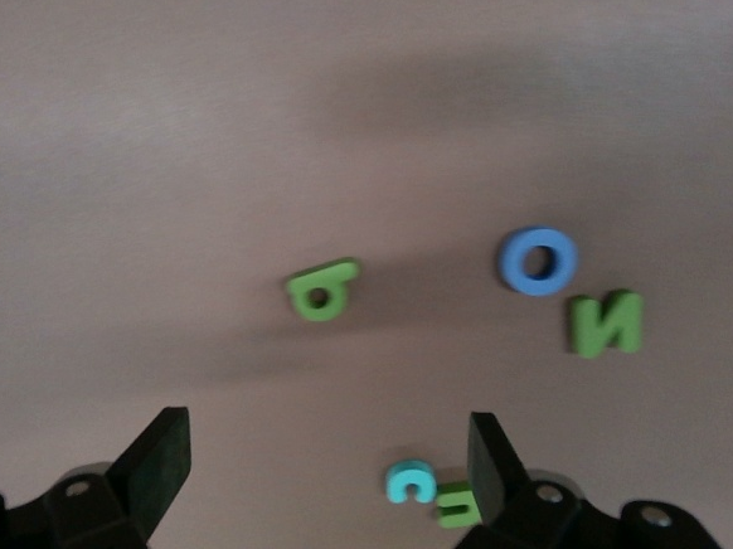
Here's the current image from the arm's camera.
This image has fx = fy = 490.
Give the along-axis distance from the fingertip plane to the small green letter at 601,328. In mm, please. Still 74 mm.
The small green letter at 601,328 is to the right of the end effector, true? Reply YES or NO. YES
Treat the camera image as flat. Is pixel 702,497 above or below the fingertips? Pixel 702,497 appears below the fingertips in the camera image.
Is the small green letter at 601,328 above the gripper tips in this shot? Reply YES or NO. YES.
